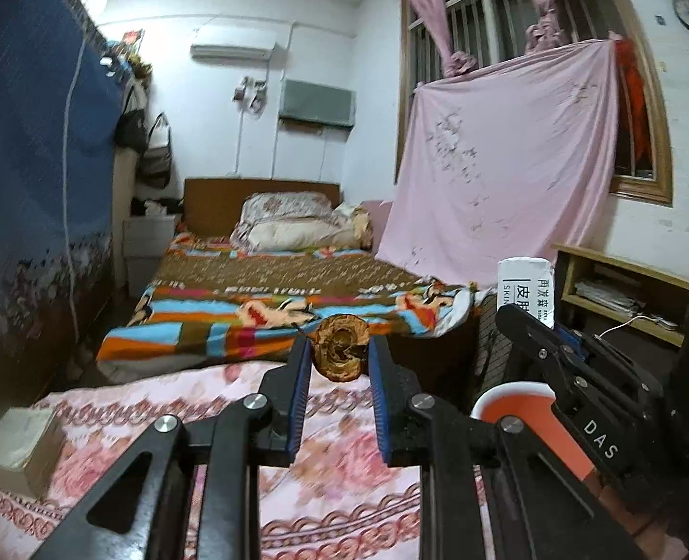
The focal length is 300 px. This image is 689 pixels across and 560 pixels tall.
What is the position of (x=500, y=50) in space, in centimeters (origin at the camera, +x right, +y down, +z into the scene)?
(83.1, -118.6, 103.5)

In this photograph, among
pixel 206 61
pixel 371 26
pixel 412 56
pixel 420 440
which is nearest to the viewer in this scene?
pixel 420 440

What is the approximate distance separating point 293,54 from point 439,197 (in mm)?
2059

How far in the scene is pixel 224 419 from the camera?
6.6 centimetres

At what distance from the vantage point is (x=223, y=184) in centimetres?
224.8

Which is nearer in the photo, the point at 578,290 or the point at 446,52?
the point at 578,290

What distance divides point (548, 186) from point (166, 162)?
2.59 meters

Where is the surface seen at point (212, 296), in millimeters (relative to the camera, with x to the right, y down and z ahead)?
(-448, 58, 941)

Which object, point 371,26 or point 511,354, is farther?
point 371,26

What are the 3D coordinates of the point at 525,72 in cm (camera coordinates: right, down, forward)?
(86.0, -96.1, 93.2)

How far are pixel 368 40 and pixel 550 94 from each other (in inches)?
82.38

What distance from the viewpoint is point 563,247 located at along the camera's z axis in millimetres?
633

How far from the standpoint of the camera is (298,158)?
2521 millimetres

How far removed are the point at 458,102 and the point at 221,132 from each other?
1913 mm

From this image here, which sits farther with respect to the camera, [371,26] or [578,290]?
[371,26]

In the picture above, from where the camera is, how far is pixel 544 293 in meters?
0.14

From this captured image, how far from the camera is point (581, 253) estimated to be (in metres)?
0.58

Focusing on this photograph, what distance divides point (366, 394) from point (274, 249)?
5.598ft

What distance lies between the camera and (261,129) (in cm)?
231.1

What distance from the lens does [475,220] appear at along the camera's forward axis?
4.464 feet

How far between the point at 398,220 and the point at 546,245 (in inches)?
40.88

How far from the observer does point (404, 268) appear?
5.619ft

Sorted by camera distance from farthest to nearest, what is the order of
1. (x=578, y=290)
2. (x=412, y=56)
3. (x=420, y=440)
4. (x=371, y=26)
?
(x=371, y=26) → (x=412, y=56) → (x=578, y=290) → (x=420, y=440)
